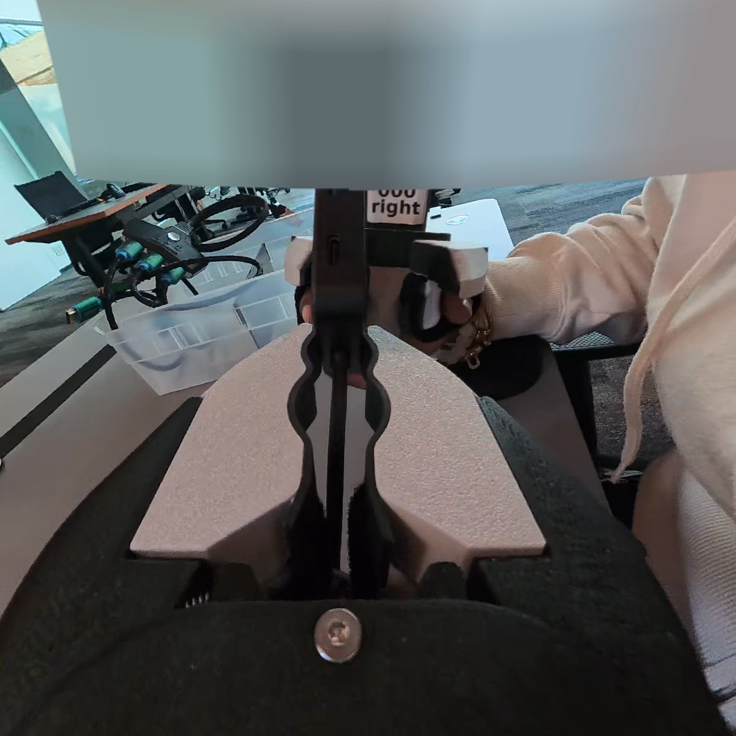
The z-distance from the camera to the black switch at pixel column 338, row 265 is 4.4 inches.
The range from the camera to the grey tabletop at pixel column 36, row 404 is 19.7 inches.
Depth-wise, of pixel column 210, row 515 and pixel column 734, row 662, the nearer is pixel column 210, row 515.
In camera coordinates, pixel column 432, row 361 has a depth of 4.3 inches.
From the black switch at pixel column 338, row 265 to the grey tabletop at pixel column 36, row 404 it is 23.0 inches.
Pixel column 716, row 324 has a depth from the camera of 6.3 inches.
